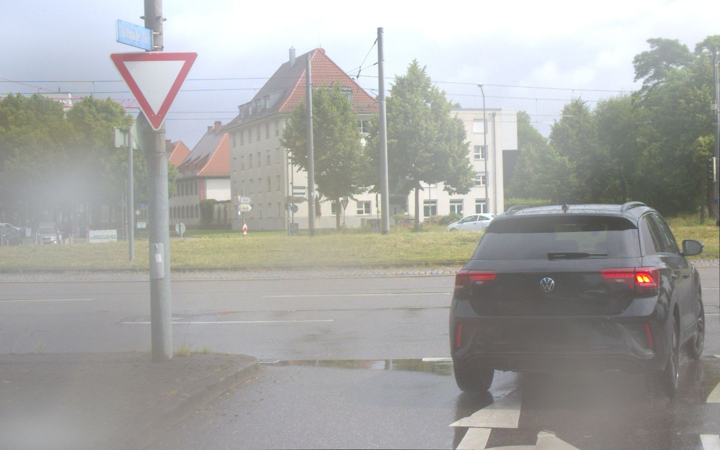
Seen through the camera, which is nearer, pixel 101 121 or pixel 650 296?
pixel 650 296

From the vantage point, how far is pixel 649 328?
9.37m

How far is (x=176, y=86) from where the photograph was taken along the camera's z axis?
12067 mm

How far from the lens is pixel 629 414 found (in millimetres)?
9349

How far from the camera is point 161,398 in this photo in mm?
9814

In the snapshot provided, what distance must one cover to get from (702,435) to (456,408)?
1799 mm

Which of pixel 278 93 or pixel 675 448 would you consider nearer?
pixel 675 448

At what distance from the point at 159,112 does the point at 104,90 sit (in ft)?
2.29

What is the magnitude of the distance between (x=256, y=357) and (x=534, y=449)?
507 cm

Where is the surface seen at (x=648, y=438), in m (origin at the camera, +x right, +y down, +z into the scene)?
(2.12, 1.58, 9.37)

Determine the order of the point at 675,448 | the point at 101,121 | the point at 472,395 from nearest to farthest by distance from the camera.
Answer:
the point at 675,448, the point at 472,395, the point at 101,121

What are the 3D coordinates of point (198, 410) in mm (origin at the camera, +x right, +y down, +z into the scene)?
(-1196, 1417, 9630)

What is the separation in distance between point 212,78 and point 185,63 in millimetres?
288

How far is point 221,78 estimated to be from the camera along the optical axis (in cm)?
1211

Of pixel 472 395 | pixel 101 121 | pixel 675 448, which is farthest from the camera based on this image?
pixel 101 121

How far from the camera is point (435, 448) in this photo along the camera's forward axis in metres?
8.10

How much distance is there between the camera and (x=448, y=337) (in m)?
9.81

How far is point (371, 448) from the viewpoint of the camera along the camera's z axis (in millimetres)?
8265

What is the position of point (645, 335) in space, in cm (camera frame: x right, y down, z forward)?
(211, 84, 940)

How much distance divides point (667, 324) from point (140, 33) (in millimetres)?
5815

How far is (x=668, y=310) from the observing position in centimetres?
941

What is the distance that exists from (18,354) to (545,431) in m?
6.19
